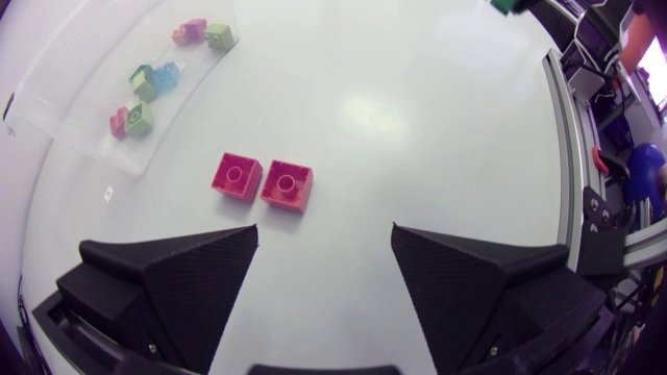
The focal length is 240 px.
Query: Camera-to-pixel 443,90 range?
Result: 22.8 centimeters from the camera.
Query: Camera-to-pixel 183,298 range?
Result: 5.1 centimeters from the camera.
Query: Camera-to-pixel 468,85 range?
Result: 23.0 centimeters from the camera.
